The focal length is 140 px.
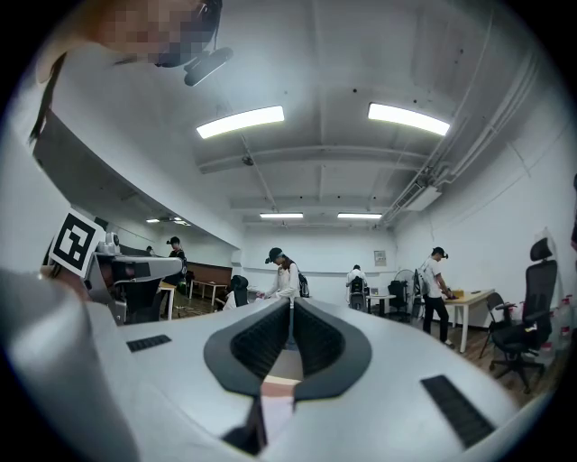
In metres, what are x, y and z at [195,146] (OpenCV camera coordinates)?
(-2.116, -1.846, 2.322)

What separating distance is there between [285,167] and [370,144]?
1.82 metres

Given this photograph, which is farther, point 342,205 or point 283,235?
point 283,235

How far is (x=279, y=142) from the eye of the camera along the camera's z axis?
2381 millimetres

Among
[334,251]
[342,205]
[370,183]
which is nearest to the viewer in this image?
[370,183]

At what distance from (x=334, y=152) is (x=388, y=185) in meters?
1.70

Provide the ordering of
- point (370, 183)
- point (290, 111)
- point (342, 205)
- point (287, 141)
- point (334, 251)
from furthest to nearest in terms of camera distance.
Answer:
1. point (334, 251)
2. point (342, 205)
3. point (370, 183)
4. point (287, 141)
5. point (290, 111)

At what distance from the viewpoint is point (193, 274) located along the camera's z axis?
172.41 inches

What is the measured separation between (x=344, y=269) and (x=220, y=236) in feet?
12.90

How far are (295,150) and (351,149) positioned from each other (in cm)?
108.1

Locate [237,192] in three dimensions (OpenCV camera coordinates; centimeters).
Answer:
(-158.3, -111.6, 372.4)

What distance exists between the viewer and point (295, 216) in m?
3.51

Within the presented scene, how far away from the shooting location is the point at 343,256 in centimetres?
425.3

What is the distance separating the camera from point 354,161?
7.485 feet

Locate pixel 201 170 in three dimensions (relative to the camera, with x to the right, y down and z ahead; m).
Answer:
(-2.201, -1.460, 2.797)

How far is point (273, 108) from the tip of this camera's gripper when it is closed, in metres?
1.76

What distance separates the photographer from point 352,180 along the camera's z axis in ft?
9.86

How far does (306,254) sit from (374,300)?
257.8 centimetres

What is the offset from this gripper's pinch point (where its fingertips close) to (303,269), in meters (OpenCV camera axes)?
(0.384, 1.215, 4.277)

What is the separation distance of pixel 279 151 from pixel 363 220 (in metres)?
3.36

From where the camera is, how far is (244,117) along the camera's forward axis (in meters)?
1.27

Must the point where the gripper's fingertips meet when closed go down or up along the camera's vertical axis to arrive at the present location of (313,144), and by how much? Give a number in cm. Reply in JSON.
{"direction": "up", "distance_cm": 174.3}

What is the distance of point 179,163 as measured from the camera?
2159mm

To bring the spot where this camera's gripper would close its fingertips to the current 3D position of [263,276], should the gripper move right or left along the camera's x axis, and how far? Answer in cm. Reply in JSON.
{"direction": "left", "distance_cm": 97.2}

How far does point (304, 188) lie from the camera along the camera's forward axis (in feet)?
11.33

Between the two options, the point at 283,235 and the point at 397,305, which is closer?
the point at 397,305

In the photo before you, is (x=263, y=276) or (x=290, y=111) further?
(x=263, y=276)
